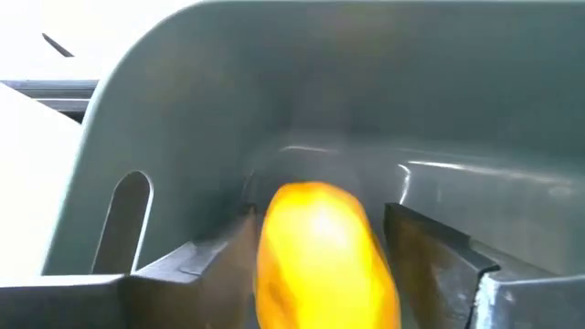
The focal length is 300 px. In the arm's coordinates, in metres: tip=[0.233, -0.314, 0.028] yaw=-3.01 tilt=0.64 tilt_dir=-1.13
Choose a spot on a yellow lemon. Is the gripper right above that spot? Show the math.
Yellow lemon: at (319, 260)
Spot straight below the gripper: (326, 215)
Gap right in the image: about -0.001 m
Gap up in the image: about -0.015 m
Image right, in the arm's axes = (cos(yaw), sin(yaw)) = (cos(-3.01), sin(-3.01)) = (-0.991, -0.131)
Image up, in the arm's axes = (-sin(yaw), cos(yaw)) = (0.131, -0.991)
Move = gap right * image right + gap up * image up = -0.001 * (-0.991, -0.131) + (-0.015) * (0.131, -0.991) = (-0.001, 0.015) m
New position = tip + move = (0.233, -0.314) + (-0.001, 0.015) = (0.232, -0.299) m
Distance to move = sqrt((-0.001)^2 + 0.015^2) = 0.015 m
Lined up (within 0.02 m)? 0.015 < 0.02, so yes
